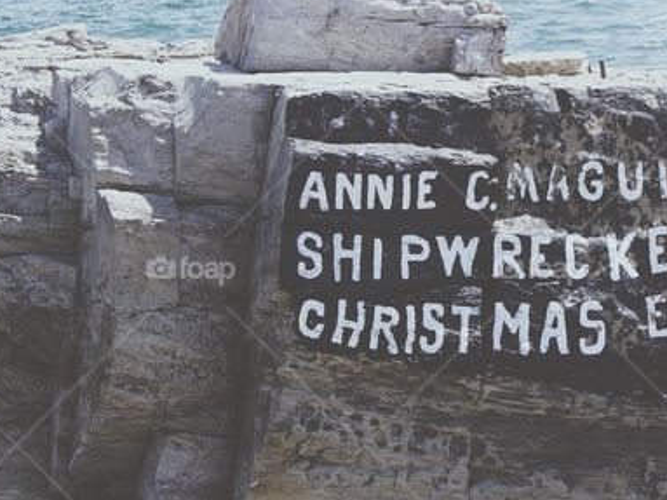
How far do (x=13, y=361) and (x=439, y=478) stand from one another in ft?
13.9

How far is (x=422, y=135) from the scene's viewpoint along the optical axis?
18.4m

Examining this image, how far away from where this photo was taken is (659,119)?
1854 cm

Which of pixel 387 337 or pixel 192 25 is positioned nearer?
pixel 387 337

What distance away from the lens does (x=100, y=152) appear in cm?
1885

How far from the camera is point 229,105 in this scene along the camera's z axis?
61.9 feet

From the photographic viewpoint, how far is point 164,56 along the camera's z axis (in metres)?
22.8

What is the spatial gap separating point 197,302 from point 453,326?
2299 millimetres

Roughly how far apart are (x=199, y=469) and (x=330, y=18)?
4473mm

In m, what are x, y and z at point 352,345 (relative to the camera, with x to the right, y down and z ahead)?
(0.16, 0.82, 18.17)

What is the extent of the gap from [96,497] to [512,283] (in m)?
4.43

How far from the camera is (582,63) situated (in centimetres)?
2133

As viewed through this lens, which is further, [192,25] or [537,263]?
[192,25]

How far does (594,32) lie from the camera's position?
146 ft

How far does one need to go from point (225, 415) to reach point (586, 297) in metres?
3.39

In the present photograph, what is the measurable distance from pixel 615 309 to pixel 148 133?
4.40 metres

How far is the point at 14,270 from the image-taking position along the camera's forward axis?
19.5 metres

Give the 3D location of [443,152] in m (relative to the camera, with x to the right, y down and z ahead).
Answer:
(0.95, -0.85, 18.34)

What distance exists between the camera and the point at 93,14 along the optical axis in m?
45.6

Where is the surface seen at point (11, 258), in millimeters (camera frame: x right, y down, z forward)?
(-2917, 83, 19523)
